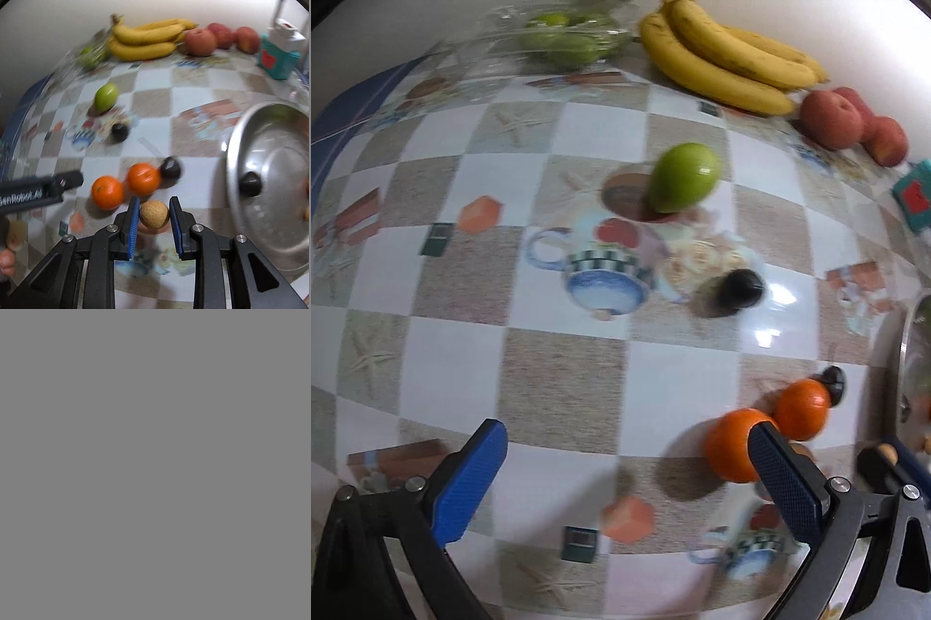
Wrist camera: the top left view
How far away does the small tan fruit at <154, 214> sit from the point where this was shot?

0.109 meters

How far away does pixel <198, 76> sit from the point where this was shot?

0.230 meters

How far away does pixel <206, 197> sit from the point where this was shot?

0.155 meters

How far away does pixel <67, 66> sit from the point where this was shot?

0.305 meters

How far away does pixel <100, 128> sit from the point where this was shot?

0.228 meters

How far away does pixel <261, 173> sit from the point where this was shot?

0.149 meters

